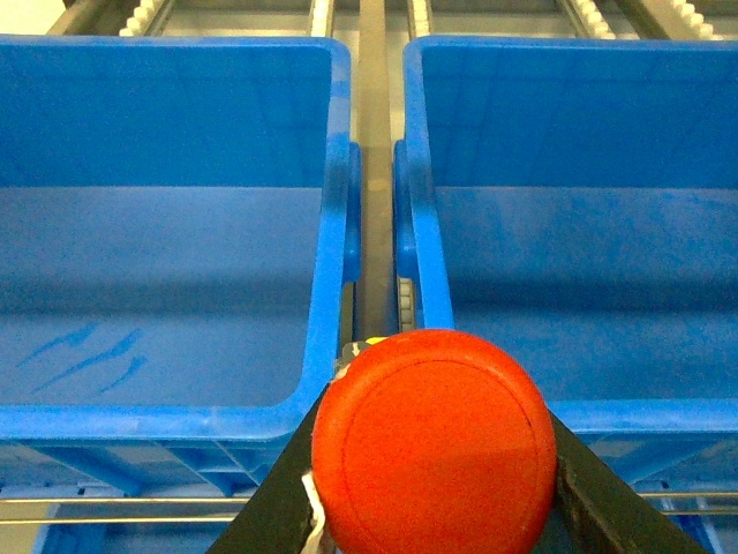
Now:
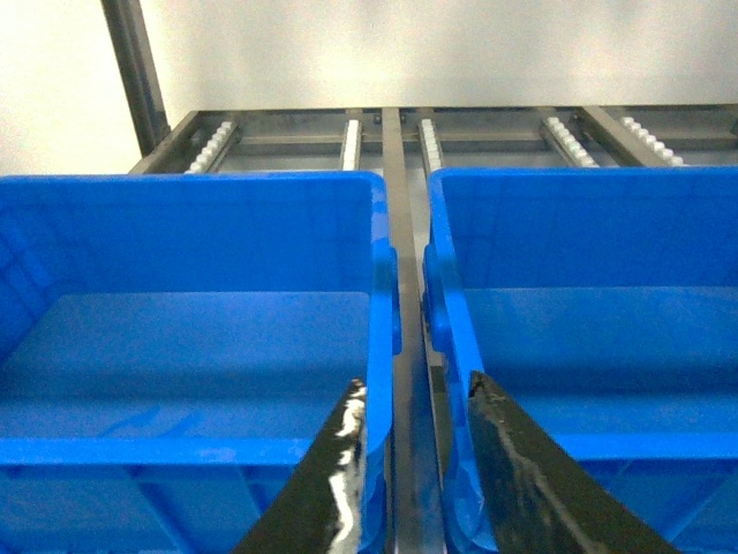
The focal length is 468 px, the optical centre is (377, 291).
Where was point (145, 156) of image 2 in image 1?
[69, 6]
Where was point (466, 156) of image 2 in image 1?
[460, 17]
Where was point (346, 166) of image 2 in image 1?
[315, 27]
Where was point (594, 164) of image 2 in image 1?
[609, 32]
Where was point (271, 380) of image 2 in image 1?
[222, 292]
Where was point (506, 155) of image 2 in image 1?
[507, 17]
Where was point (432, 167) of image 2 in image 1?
[418, 32]
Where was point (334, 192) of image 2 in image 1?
[287, 65]
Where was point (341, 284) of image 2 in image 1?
[303, 180]
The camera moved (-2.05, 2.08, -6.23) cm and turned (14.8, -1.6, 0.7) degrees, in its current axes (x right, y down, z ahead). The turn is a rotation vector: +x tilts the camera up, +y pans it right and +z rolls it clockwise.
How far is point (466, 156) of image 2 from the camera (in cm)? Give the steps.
Match in image 1: (460, 17)
Lens distortion: small
Corrected for the turn = (460, 17) rotated by (-14.8, 1.6, -0.7) degrees = (462, 159)
Shift in x = 462 - 466 = -4 px, too small to triangulate
Depth by eye: about 108.5 cm
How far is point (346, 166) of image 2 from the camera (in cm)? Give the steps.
Match in image 1: (315, 27)
Lens distortion: small
Corrected for the turn = (315, 27) rotated by (-14.8, 1.6, -0.7) degrees = (332, 170)
Shift in x = 332 - 346 = -14 px
Pixels from centre = 332 - 377 = -45 px
Depth = (focal length * move right - pixels from centre * move ahead) / shift = (468 * (-2.05) - (-45) * (-6.23)) / (-14) = (-959.4 - 280.35) / (-14) = -1239.75 / (-14) = 88.6 cm
